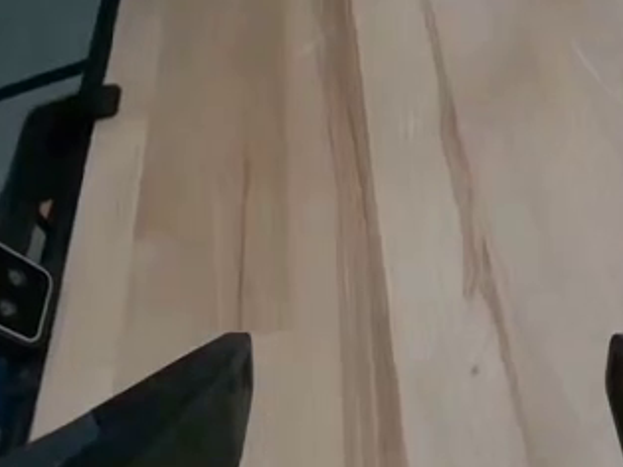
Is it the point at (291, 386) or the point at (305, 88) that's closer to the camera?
point at (291, 386)

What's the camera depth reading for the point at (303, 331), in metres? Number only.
0.291

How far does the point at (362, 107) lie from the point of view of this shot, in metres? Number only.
0.354

